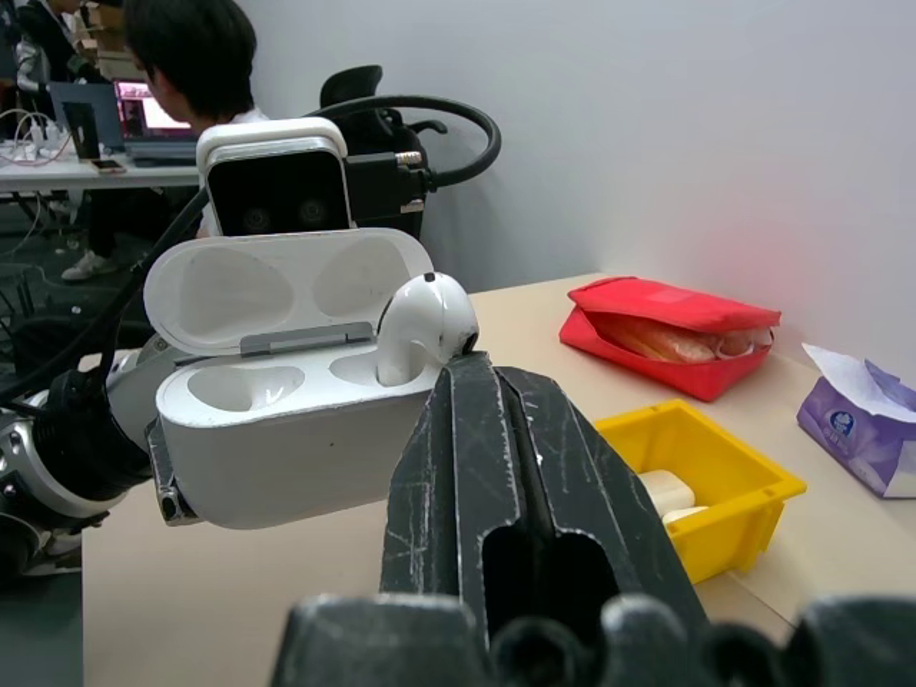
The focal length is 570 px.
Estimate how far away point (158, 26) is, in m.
0.896
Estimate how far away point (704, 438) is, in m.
0.438
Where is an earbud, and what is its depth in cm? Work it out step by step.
Location: (424, 327)
Edge pixels: (399, 289), (435, 362)
Apparent span = √((435 - 399)² + (362 - 289)²) = 81 px
Actual span ≈ 1.5 cm
Distance = focal length × actual span / apparent span = 570 × 1.5 / 81 = 10.6 cm
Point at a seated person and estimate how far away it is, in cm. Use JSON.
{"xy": [202, 65], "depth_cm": 92.9}
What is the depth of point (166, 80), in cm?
94.0
